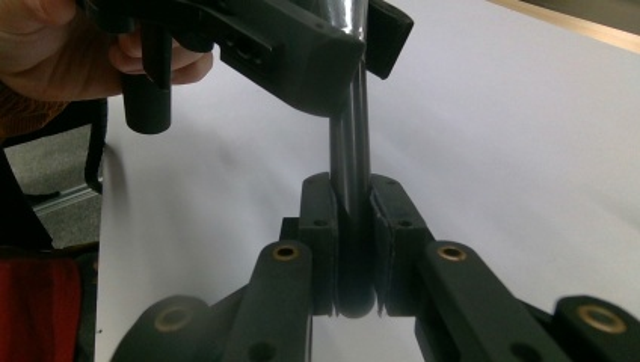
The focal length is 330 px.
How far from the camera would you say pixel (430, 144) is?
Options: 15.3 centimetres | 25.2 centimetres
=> 25.2 centimetres
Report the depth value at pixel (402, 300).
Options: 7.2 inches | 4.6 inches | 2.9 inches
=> 2.9 inches
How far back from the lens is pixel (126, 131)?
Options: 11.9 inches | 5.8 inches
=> 11.9 inches
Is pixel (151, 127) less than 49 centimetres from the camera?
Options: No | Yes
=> Yes
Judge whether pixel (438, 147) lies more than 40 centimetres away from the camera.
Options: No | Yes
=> No
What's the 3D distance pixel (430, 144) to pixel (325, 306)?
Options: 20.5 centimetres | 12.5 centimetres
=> 20.5 centimetres
